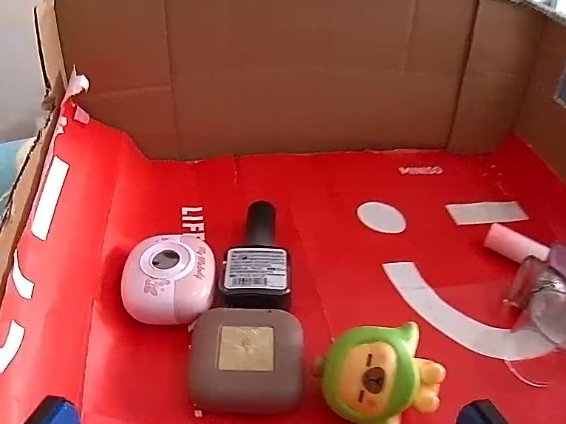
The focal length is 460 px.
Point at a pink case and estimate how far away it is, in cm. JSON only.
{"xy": [168, 276], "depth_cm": 21.0}
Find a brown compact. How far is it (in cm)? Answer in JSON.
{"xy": [246, 353], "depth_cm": 18.9}
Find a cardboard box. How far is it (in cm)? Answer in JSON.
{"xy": [188, 59], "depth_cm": 26.9}
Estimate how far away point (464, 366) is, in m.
0.210
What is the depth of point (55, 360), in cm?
18.0
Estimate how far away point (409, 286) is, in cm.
24.4
